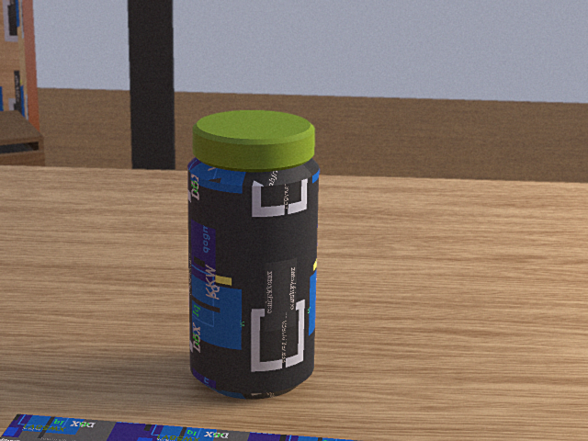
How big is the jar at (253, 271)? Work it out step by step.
Actual span ≈ 13.4 cm
Opposite edges: (253, 110), (253, 399)
Span in the image = 399 − 110 = 289 px
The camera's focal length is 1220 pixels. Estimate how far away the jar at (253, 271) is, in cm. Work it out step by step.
Depth = focal length × actual span ÷ span in the image = 1220 × 13.4 ÷ 289 = 56.6 cm
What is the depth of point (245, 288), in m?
0.55
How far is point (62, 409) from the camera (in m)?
0.56
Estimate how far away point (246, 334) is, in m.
0.56
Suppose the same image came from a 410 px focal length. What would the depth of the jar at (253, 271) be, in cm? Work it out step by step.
Depth = focal length × actual span ÷ span in the image = 410 × 13.4 ÷ 289 = 19.0 cm
